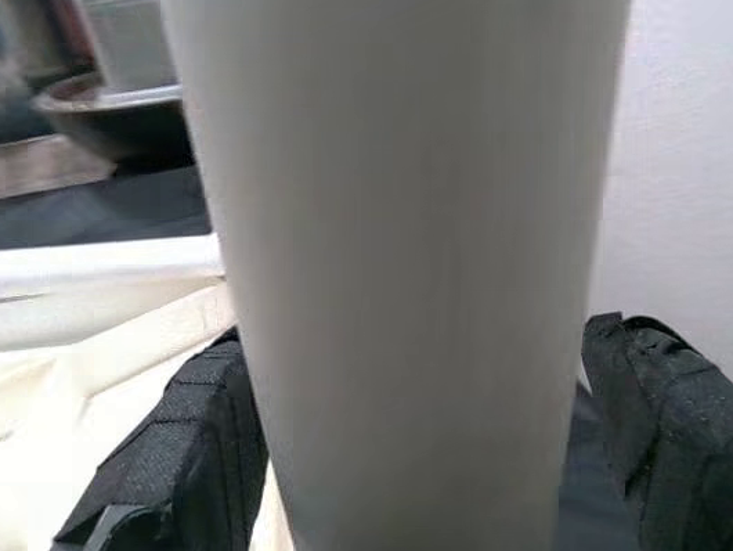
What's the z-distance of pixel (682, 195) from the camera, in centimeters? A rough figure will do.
Around 26 centimeters.
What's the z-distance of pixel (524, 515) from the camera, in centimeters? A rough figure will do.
Around 7 centimeters.
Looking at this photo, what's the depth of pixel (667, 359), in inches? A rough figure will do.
Around 3 inches.
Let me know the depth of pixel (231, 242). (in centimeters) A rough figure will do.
Around 6 centimeters.
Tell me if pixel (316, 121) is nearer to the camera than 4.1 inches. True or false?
True.
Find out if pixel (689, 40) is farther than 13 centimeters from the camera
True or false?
True.
